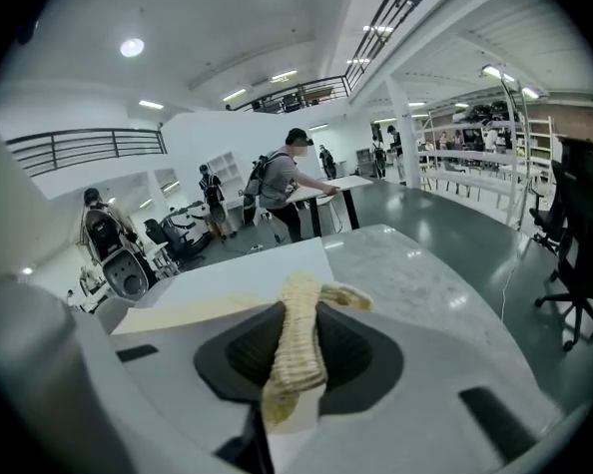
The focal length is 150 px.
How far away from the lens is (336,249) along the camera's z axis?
1.546ft

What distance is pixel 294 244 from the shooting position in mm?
590

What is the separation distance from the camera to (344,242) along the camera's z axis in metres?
0.489

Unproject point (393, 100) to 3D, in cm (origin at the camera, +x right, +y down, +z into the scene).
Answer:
(197.1, -273.7, 202.1)

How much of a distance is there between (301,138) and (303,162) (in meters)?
2.402

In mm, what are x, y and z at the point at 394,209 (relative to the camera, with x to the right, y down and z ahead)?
(1709, -470, 2311)

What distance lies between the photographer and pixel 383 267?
33.9 cm

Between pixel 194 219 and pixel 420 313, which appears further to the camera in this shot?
pixel 194 219

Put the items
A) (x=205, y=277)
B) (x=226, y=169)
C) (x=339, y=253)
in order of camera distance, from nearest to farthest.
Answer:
1. (x=339, y=253)
2. (x=205, y=277)
3. (x=226, y=169)

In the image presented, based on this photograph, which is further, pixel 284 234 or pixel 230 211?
pixel 230 211

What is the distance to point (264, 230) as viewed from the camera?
327.7cm

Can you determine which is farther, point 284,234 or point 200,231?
point 200,231

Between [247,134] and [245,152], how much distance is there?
0.469 m

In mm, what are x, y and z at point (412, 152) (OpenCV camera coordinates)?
(2414, -1729, 2370)

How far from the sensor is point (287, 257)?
525 millimetres

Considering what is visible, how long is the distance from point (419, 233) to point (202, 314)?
7.232 feet

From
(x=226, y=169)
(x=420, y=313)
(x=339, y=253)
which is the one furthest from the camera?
(x=226, y=169)

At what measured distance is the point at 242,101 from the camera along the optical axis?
19.884 feet

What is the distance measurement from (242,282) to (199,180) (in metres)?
4.587

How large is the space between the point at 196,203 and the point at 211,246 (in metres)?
1.434

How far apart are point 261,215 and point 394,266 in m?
3.952

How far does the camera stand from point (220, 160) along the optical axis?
11.249 ft

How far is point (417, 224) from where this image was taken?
1.743 m
